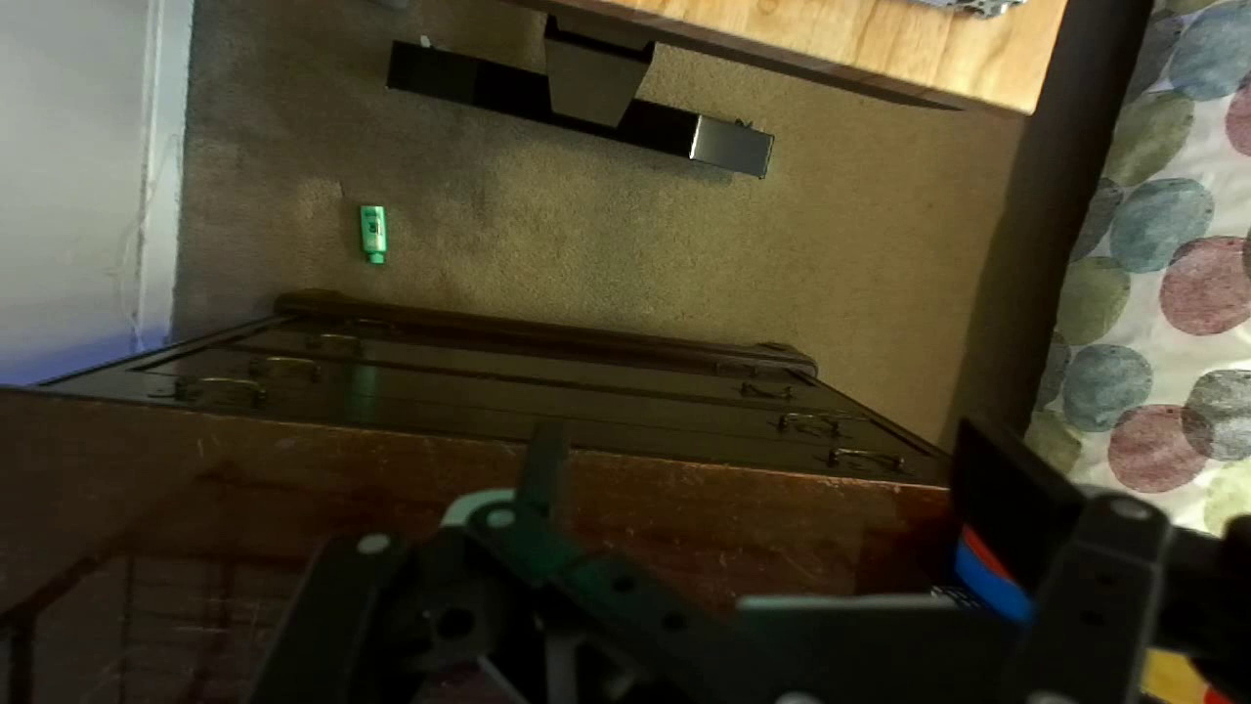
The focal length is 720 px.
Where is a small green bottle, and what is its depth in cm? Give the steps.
Location: (372, 234)
Edges: (372, 205), (375, 264)
Size in the image = √((375 − 372)² + (264 − 205)²) = 59 px
True size ≈ 10.1 cm
Depth = focal length × true size / size in the image = 720 × 10.1 / 59 = 123.3 cm
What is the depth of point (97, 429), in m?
0.518
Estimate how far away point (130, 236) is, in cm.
109.9
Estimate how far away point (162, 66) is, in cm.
109.6
